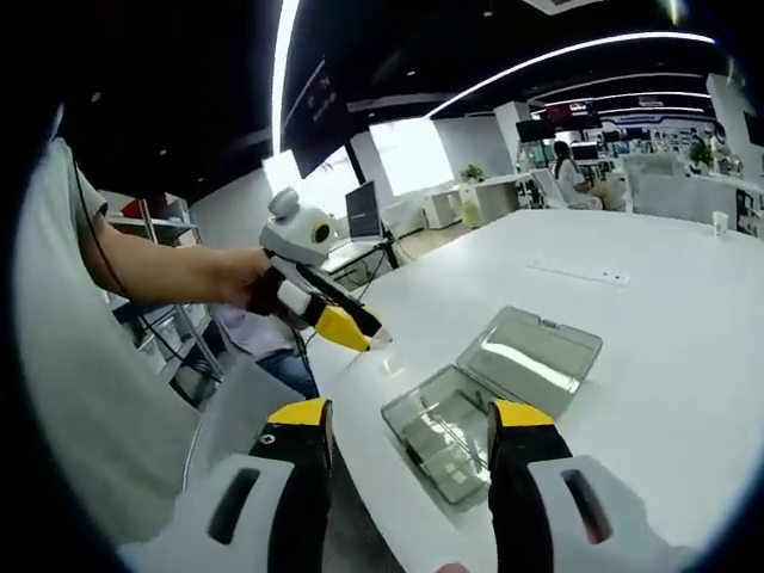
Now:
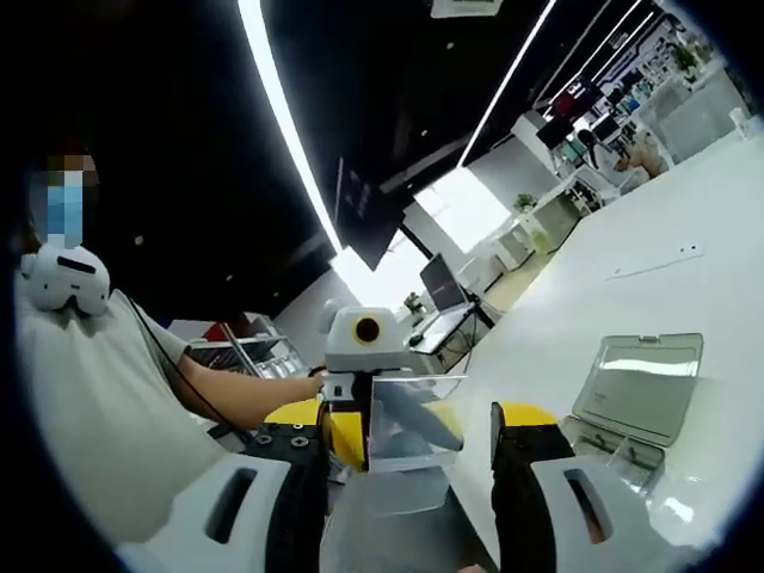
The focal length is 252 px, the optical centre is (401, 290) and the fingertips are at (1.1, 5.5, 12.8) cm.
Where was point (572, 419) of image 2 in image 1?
[454, 369]
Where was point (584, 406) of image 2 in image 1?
[468, 362]
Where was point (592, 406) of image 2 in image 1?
[477, 364]
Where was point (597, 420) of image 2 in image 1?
[480, 378]
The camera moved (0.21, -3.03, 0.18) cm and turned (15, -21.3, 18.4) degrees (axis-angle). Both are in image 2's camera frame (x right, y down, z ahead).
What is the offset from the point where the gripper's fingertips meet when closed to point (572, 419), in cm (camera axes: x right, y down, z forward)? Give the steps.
In image 1: (454, 369)
Lens distortion: too large to triangulate
Estimated depth ≈ 23.2 cm
Right of the camera ≈ 21.4 cm
Down from the camera ≈ 16.2 cm
From the fingertips = (right, down, depth) − fingertips = (21.4, 16.2, 23.2) − (1.1, 5.5, 12.8) = (20.3, 10.7, 10.4) cm
Is that point where the fingertips would close? no
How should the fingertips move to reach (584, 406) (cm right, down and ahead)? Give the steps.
In image 1: (468, 362)
Lens distortion: too large to triangulate
Estimated depth ≈ 23.6 cm
Right of the camera ≈ 23.5 cm
Down from the camera ≈ 14.9 cm
From the fingertips = (right, down, depth) − fingertips = (23.5, 14.9, 23.6) − (1.1, 5.5, 12.8) = (22.4, 9.4, 10.8) cm
Is that point where the fingertips would close? no
